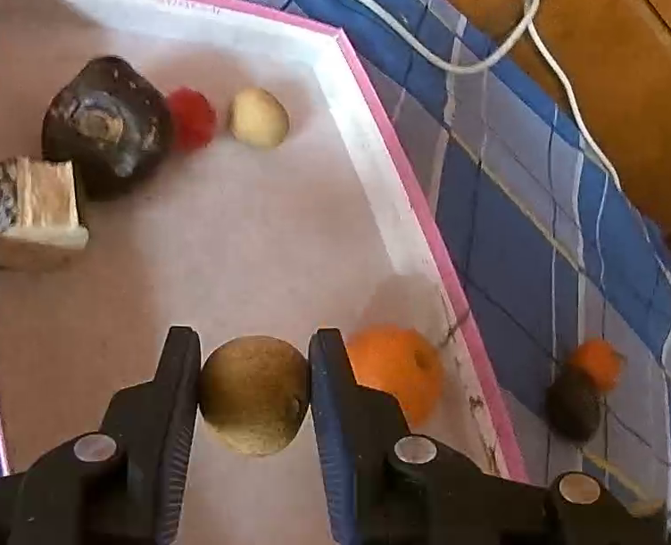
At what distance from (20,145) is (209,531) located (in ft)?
0.486

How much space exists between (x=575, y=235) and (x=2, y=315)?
42.7cm

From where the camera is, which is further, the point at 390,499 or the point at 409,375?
the point at 409,375

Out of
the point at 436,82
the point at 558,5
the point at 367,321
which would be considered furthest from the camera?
the point at 558,5

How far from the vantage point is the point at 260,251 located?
0.715 ft

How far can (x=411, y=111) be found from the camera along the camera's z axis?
343 millimetres

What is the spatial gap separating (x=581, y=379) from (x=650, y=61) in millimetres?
389

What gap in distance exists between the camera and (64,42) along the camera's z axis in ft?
0.646

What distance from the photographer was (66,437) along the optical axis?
14.4cm

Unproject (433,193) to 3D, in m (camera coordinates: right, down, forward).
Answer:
(0.058, -0.046, 0.319)

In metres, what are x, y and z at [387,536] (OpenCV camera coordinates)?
(0.008, 0.036, 0.068)

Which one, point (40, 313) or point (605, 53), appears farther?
point (605, 53)

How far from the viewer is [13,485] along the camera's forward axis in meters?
0.068

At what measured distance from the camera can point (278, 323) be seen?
0.687 ft

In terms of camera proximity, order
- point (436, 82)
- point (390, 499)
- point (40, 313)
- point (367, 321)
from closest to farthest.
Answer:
point (390, 499) → point (40, 313) → point (367, 321) → point (436, 82)

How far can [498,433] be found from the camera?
0.223 meters

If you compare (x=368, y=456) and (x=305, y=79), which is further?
(x=305, y=79)

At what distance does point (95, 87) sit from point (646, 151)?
0.617 metres

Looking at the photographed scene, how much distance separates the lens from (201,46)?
9.66 inches

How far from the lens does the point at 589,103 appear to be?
0.553 m

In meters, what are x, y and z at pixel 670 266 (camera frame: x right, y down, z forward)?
(0.443, 0.007, 0.625)

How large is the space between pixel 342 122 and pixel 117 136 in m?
0.141

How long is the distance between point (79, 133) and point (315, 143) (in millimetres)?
128
